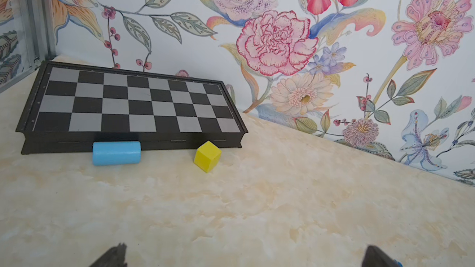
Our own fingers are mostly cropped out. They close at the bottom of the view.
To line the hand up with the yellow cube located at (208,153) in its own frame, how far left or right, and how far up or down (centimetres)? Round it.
left by 6 centimetres, then down by 12 centimetres
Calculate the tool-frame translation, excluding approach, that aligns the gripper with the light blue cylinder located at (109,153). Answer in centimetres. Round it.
left by 18 centimetres, then down by 9 centimetres
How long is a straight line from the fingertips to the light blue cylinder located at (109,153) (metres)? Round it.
0.29 metres
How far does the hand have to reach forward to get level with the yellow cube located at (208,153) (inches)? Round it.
10 inches
